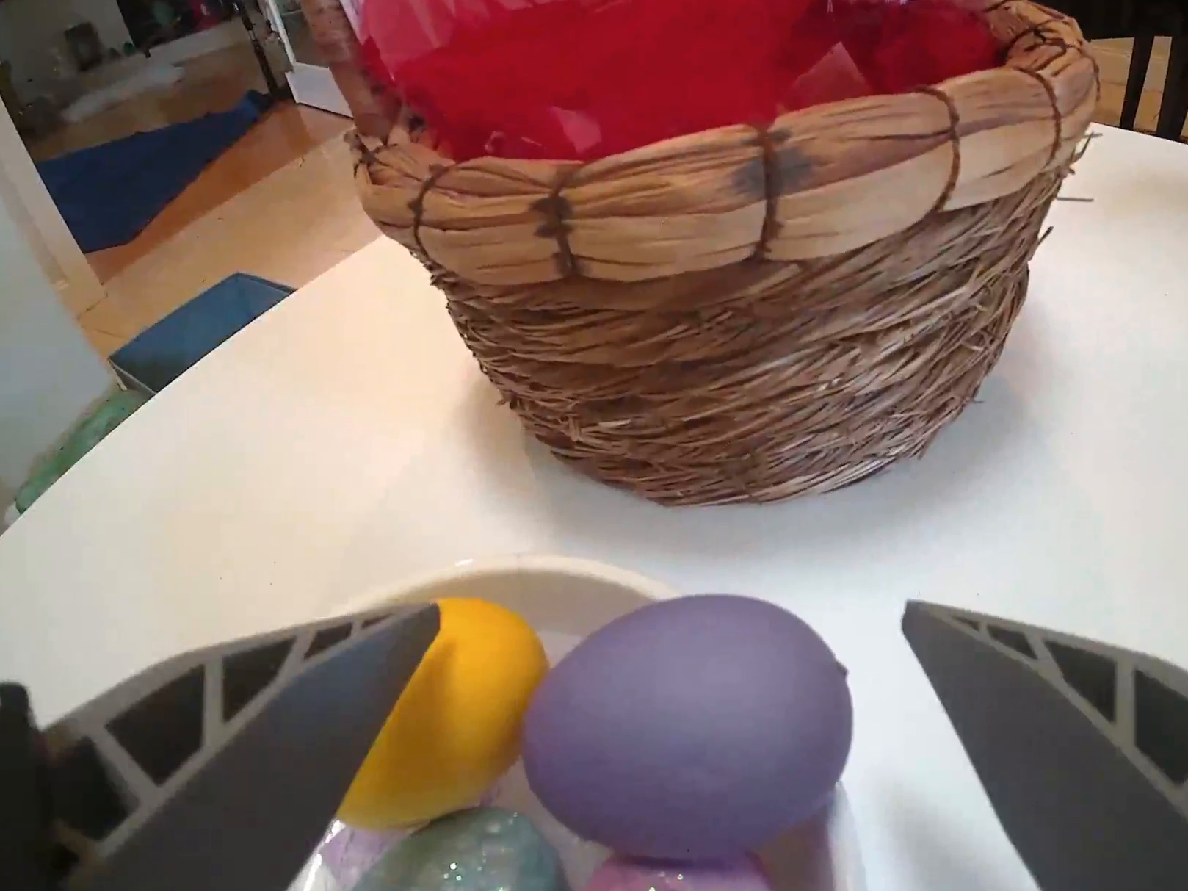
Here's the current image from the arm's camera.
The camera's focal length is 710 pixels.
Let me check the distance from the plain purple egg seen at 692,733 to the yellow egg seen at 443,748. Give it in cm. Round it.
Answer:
5 centimetres
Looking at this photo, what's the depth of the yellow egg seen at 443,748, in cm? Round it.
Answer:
12 centimetres
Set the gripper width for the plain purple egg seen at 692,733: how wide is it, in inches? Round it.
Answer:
2 inches
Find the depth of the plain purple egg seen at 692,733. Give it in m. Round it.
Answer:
0.10 metres
